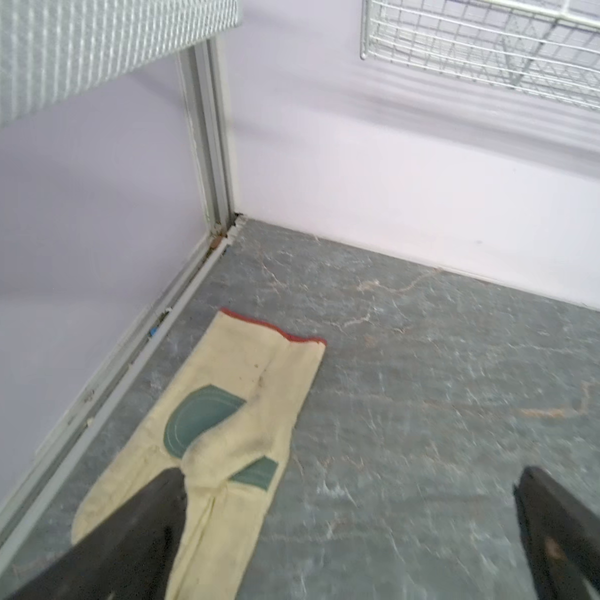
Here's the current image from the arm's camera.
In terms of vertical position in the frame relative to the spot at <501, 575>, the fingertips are further up.
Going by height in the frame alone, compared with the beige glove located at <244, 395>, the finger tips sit lower.
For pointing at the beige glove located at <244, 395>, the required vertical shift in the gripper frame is down.
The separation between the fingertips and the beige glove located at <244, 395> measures 263 millimetres.
